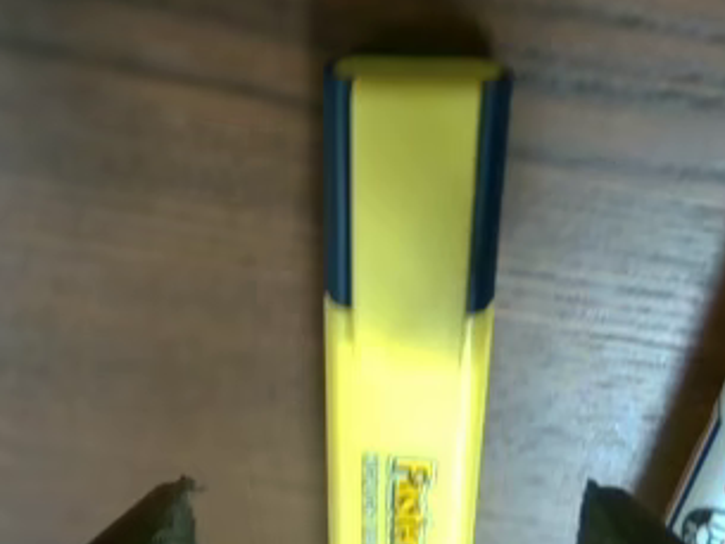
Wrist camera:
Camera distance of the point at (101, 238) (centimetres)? 12.5
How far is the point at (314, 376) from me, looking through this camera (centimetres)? 13.4
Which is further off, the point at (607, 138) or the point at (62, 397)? point at (62, 397)
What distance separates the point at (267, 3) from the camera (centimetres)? 10.4
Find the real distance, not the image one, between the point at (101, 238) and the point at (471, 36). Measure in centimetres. 6.6
